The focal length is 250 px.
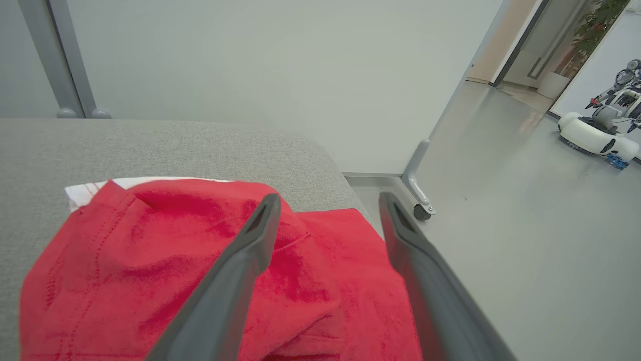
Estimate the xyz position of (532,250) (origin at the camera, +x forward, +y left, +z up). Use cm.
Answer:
(95.2, -84.3, -28.5)

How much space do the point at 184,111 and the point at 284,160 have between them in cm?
40.8

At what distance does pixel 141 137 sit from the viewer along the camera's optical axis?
1.062ft

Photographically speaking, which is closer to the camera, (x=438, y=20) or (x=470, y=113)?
(x=438, y=20)

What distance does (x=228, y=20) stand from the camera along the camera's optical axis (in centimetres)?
52.5

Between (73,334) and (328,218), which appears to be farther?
(328,218)

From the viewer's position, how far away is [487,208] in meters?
1.113

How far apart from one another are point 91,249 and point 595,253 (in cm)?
161.8

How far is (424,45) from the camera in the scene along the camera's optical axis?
0.654 metres

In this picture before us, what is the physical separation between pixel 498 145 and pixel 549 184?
0.428 meters

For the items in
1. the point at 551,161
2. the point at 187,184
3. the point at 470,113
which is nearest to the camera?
the point at 187,184

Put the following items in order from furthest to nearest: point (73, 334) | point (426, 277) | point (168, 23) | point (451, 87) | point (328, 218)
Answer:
point (451, 87), point (168, 23), point (328, 218), point (73, 334), point (426, 277)

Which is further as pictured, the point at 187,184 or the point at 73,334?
the point at 187,184

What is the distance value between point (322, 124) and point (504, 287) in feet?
2.598

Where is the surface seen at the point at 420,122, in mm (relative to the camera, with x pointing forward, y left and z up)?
(820, -337, 189)

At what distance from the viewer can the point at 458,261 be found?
82.9 centimetres

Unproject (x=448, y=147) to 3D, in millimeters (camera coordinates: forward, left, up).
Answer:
(1555, -817, 201)

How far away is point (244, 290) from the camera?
0.236 ft

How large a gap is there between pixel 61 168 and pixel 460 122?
7.435ft

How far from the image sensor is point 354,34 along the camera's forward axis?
60.1 cm

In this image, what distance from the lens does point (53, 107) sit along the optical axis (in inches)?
20.77

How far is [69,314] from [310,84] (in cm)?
63.9

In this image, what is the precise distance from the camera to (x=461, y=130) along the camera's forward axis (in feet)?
5.992
